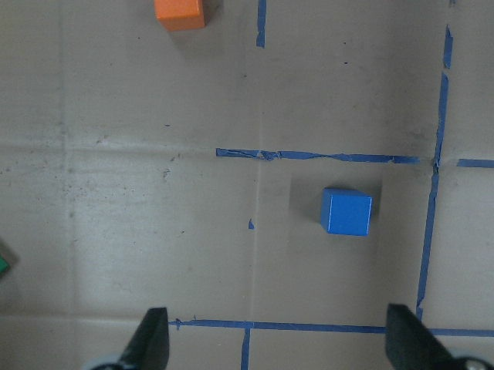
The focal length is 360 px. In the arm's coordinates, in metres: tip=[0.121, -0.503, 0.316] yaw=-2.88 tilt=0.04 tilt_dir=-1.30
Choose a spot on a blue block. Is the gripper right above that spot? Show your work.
Blue block: at (345, 210)
Going straight down, the gripper lands at: (258, 211)
Offset right in the image ≈ 0.102 m
Offset up in the image ≈ 0.007 m
Image right, in the arm's axes = (cos(yaw), sin(yaw)) = (cos(-2.88), sin(-2.88)) = (-0.966, -0.259)
Image up, in the arm's axes = (-sin(yaw), cos(yaw)) = (0.259, -0.966)
Move = offset right × image right + offset up × image up = 0.102 × (-0.966, -0.259) + 0.007 × (0.259, -0.966) = (-0.097, -0.033) m
Target = tip + move = (0.121, -0.503) + (-0.097, -0.033) = (0.024, -0.536) m
Length of the move = √((-0.097)² + (-0.033)²) = 0.102 m
Lined up (within 0.02 m)? 0.102 ≥ 0.02, so no
